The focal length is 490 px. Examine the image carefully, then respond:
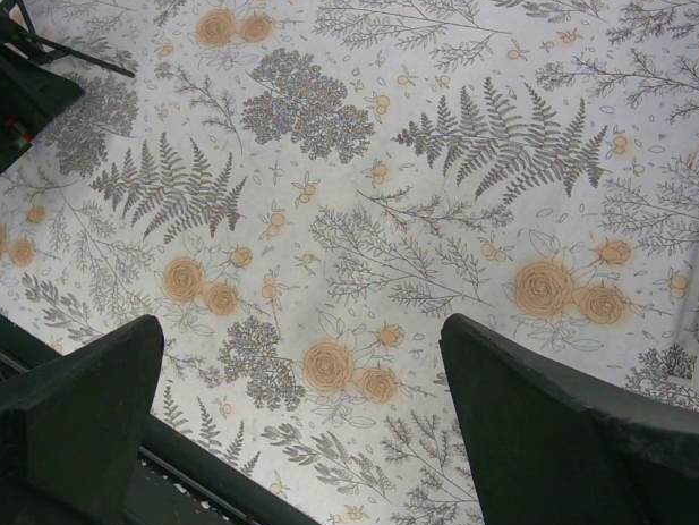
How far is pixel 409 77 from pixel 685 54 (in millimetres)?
201

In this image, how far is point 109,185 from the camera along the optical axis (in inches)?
17.42

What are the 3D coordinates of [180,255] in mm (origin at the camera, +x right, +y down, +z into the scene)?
(-150, -6, 421)

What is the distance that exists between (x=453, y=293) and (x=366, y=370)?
90 millimetres

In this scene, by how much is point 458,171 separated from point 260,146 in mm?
169

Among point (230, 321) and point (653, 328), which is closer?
point (653, 328)

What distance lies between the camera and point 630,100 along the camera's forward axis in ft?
1.270

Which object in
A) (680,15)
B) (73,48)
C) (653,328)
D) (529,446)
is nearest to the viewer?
(529,446)

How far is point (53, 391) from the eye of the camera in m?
0.082

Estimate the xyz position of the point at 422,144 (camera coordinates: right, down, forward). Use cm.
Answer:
(5.8, -9.5, 40.5)

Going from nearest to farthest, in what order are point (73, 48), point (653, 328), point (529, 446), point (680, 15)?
point (529, 446), point (653, 328), point (680, 15), point (73, 48)

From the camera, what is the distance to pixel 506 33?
40.9 centimetres

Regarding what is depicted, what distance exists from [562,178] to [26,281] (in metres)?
0.480

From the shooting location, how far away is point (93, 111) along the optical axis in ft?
1.502

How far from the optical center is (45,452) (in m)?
0.079

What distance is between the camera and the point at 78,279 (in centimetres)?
43.3

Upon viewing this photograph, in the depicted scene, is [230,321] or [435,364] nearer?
[435,364]

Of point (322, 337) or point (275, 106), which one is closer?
point (322, 337)

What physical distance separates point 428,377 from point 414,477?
0.246ft

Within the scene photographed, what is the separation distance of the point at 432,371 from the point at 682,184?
0.735 feet

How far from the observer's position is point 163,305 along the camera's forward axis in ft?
1.367

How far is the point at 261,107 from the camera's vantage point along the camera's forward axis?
0.431 m

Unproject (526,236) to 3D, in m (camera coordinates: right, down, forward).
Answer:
(0.132, -0.019, 0.383)
